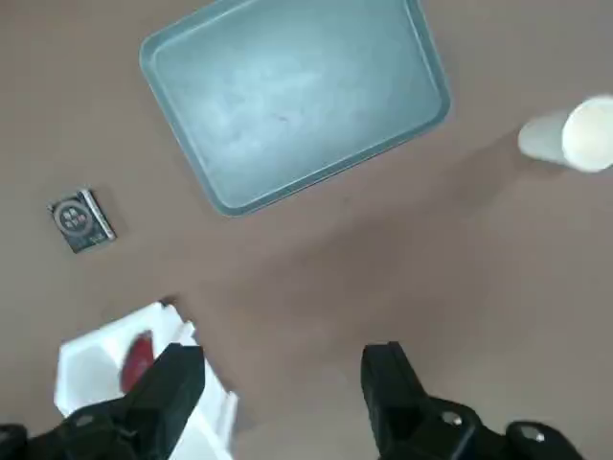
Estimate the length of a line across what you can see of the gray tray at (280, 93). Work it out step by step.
Actual size ≈ 35.3 cm
Edge pixels: (175, 133), (423, 19)
Size in the image = √((423 − 175)² + (133 − 19)²) = 273 px
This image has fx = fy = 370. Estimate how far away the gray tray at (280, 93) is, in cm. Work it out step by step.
Depth = focal length × actual size ÷ size in the image = 370 × 35.3 ÷ 273 = 47.8 cm
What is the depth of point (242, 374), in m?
0.580
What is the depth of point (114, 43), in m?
0.466
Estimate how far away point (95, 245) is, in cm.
50.6
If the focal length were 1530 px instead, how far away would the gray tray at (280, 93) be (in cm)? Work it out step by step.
Depth = focal length × actual size ÷ size in the image = 1530 × 35.3 ÷ 273 = 197.8 cm
